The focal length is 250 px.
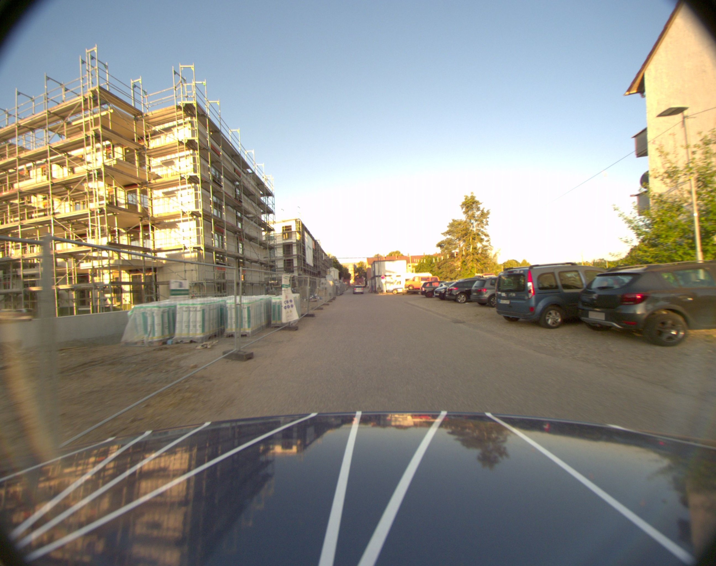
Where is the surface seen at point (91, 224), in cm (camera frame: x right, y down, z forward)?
(-1648, -378, 1547)

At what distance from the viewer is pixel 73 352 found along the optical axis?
7.20 m

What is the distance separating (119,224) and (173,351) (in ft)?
47.9

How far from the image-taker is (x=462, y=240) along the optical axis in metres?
54.5

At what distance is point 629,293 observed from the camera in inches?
204

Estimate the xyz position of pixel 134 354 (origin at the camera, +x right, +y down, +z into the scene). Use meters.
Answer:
(-5.84, 1.80, 6.53)

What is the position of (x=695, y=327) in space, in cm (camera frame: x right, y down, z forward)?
(647, 79, 484)

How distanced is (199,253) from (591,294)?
60.7ft

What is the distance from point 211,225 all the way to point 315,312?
8035 millimetres

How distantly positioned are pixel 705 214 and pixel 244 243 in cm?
2571

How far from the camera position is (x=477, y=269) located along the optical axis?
53302mm

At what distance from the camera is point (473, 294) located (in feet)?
44.8

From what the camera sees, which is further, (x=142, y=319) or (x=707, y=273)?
(x=142, y=319)

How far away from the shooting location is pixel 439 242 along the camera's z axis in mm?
62825

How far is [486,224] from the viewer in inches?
2055

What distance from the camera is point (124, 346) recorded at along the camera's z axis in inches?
332

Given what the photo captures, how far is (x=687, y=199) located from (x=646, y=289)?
5.89m

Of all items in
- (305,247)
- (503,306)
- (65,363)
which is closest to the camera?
(65,363)

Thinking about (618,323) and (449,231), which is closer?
(618,323)

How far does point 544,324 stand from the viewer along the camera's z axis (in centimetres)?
701

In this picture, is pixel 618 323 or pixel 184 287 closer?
pixel 618 323

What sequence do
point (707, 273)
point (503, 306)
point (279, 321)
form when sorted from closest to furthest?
point (707, 273) < point (503, 306) < point (279, 321)

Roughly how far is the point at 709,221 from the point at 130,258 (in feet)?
90.4
